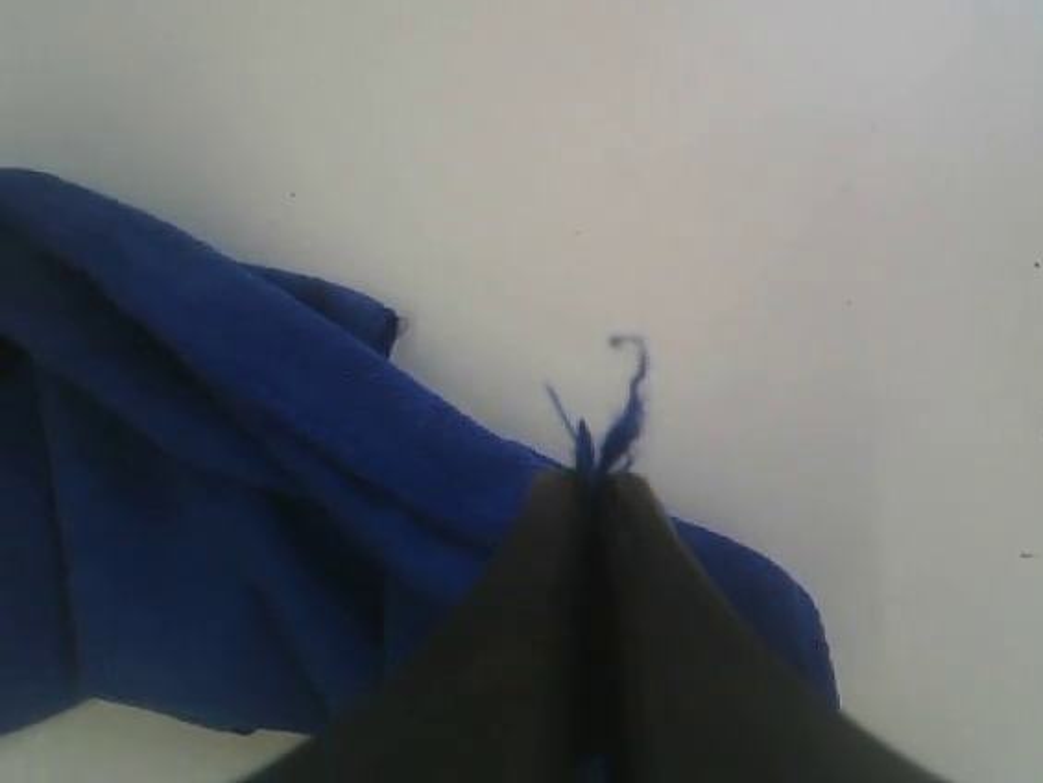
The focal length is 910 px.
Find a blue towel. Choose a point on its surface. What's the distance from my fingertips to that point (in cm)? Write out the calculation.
Where the fingertips would meet: at (584, 541), depth ≈ 12.0 cm
Blue towel: at (248, 514), depth ≈ 25.1 cm
Ahead = object depth - fingertip depth = 25.1 - 12.0 = 13.1 cm
Right of the fingertips ≈ -9.3 cm
Down from the fingertips ≈ 2.7 cm
Distance = sqrt(ahead^2 + right^2 + down^2) = sqrt(13.1^2 + (-9.3)^2 + 2.7^2) = 16.3 cm
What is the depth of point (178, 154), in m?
0.29
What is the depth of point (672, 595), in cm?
8.6
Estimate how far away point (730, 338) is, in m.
0.29
